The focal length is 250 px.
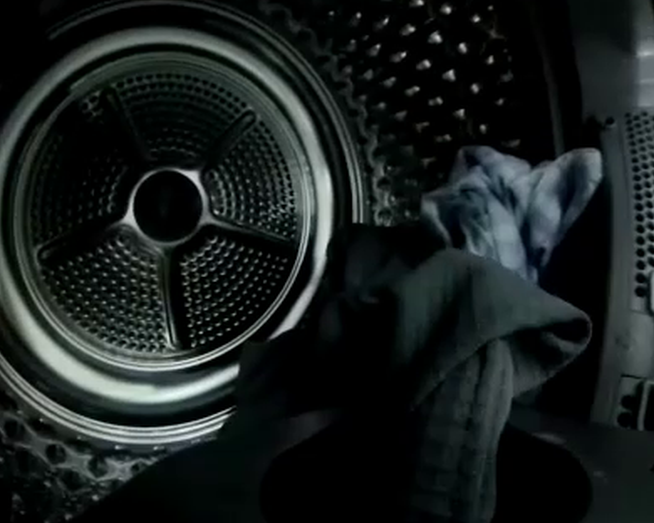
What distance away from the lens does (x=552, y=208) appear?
117 mm

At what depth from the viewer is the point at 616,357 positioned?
0.052 metres

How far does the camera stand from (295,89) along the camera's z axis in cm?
36.2

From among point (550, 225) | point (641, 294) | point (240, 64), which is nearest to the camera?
point (641, 294)

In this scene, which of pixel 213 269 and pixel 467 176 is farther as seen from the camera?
pixel 213 269

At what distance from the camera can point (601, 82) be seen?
77 millimetres

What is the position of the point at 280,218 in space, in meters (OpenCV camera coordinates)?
(-0.074, -0.067, 0.417)

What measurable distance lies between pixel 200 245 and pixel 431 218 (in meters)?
0.319

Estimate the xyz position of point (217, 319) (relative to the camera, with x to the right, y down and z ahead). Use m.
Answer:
(-0.167, 0.084, 0.388)

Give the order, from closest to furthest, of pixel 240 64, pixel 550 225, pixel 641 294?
pixel 641 294, pixel 550 225, pixel 240 64

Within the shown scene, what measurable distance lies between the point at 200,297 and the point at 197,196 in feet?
0.459

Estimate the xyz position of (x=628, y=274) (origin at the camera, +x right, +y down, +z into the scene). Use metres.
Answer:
(0.127, 0.005, 0.059)

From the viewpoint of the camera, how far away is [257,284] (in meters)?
0.412

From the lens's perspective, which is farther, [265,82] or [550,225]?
[265,82]

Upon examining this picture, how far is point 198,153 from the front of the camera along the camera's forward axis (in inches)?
13.90

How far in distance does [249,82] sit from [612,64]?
42.6 centimetres

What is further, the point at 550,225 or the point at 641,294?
the point at 550,225

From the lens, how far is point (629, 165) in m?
0.069

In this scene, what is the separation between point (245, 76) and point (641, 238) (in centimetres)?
47.3

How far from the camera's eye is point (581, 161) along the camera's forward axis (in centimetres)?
9.5

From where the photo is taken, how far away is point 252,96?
361 millimetres

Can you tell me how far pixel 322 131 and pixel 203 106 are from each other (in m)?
0.181

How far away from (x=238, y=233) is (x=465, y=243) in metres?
0.326
